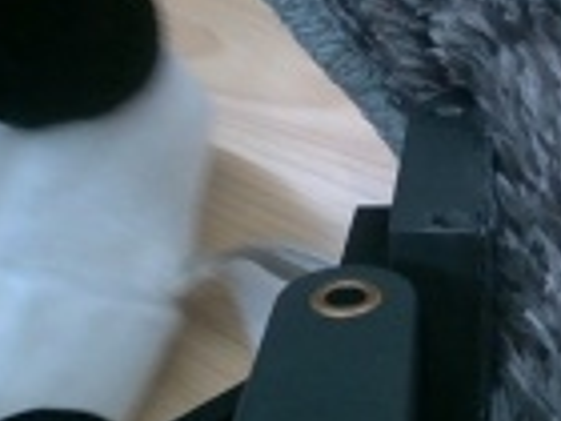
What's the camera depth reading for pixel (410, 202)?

About 78 millimetres

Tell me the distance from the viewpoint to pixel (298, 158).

About 259 millimetres

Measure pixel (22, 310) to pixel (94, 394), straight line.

About 31 millimetres

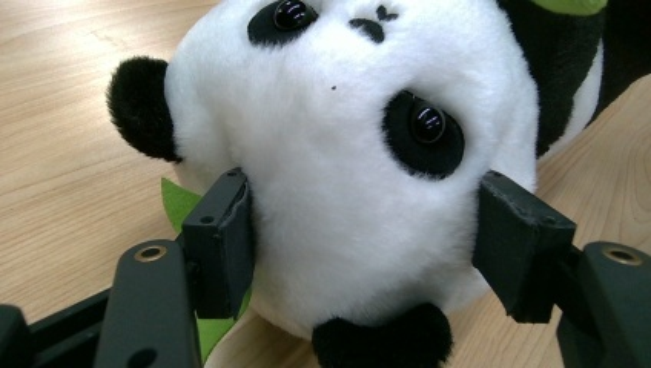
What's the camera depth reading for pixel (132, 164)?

About 168 millimetres

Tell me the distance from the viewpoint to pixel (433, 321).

About 92 millimetres

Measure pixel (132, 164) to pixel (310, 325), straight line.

About 126 millimetres

